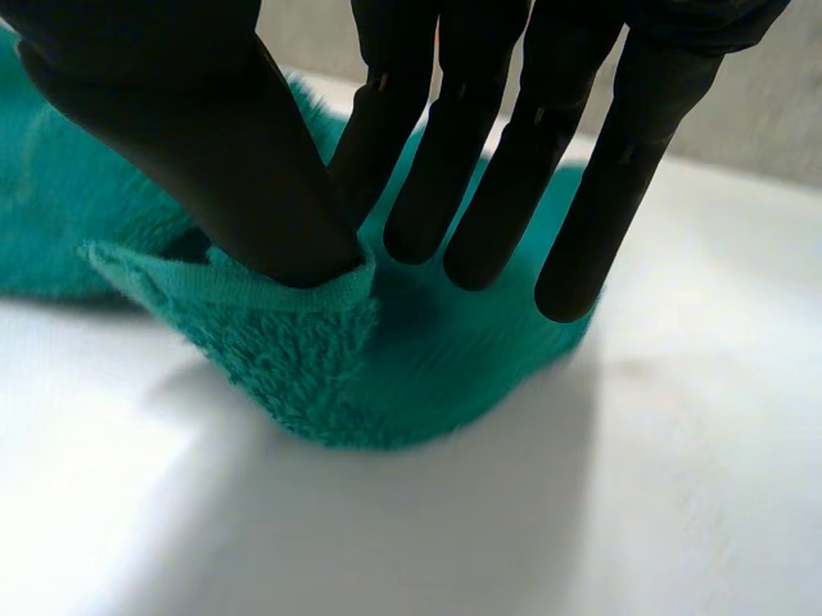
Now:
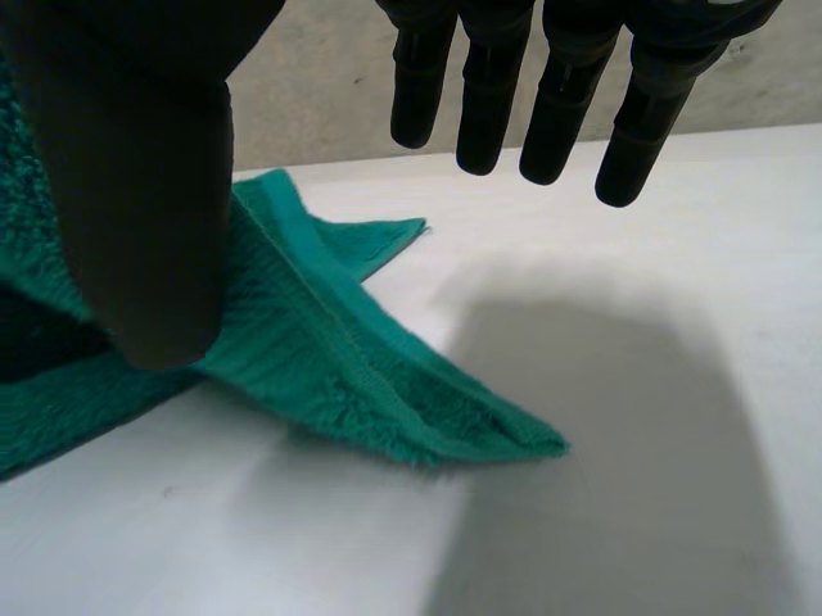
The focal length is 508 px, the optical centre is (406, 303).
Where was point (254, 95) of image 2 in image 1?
out of view
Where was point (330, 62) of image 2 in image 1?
out of view
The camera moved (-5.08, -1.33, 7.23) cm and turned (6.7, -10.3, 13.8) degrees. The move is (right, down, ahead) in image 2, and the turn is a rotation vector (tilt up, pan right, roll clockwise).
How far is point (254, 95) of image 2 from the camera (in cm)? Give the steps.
Same point in image 1: out of view, so can't triangulate
Depth ≈ 71.1 cm
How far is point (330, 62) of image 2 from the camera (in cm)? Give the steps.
Same point in image 1: out of view, so can't triangulate
Depth ≈ 64.9 cm
